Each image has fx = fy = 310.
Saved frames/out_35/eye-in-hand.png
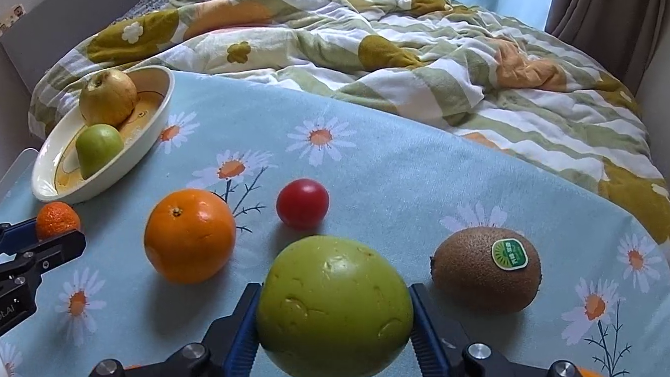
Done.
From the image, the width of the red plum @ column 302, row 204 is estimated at 3.2 centimeters.
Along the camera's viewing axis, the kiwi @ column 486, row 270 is 14.0 centimeters out.
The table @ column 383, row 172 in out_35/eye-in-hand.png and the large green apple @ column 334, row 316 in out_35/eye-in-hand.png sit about 15.2 centimeters from each other.
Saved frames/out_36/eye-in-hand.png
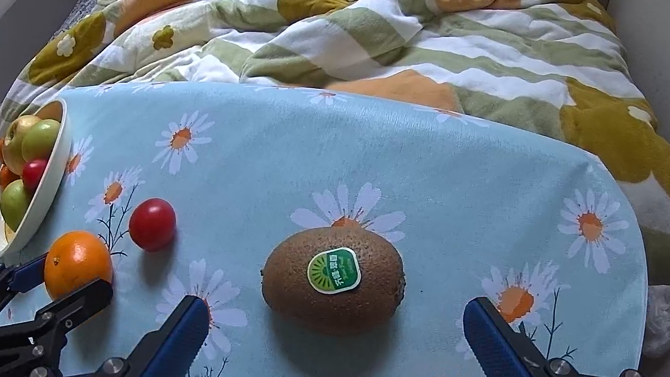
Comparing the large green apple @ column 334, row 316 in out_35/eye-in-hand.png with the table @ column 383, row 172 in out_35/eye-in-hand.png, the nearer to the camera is the large green apple.
